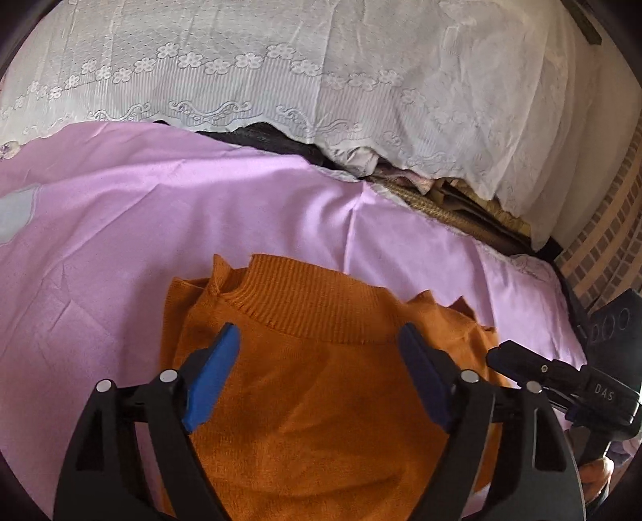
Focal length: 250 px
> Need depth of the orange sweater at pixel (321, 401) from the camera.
4.8 inches
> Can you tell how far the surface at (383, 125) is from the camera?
16.5 inches
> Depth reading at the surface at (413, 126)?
16.1 inches
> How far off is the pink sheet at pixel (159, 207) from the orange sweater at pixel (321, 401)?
9.0 inches
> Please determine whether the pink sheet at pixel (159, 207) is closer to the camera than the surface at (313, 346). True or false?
False
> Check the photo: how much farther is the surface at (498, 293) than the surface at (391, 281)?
2.1 inches
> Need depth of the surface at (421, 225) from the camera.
14.4 inches
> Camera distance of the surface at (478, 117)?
14.6 inches
